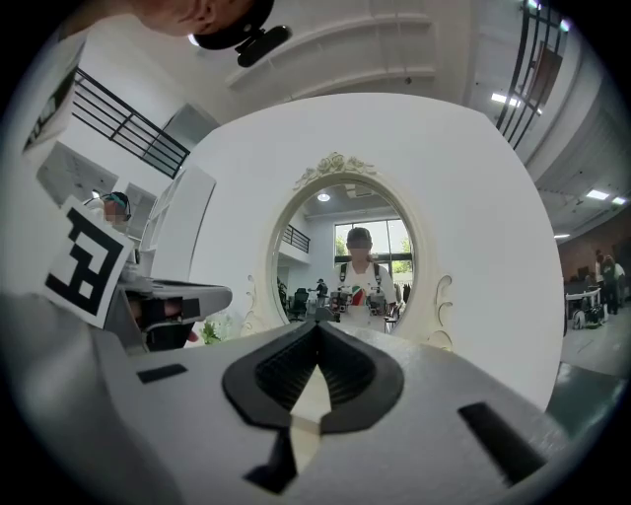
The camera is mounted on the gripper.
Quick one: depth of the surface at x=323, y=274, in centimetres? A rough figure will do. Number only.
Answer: 45
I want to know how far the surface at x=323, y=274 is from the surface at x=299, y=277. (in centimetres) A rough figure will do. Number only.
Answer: 9
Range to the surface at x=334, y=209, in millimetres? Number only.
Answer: 498
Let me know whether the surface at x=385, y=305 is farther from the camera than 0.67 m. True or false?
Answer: False.
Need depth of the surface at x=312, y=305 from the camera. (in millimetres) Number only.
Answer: 435
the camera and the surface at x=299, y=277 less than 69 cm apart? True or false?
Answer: True.
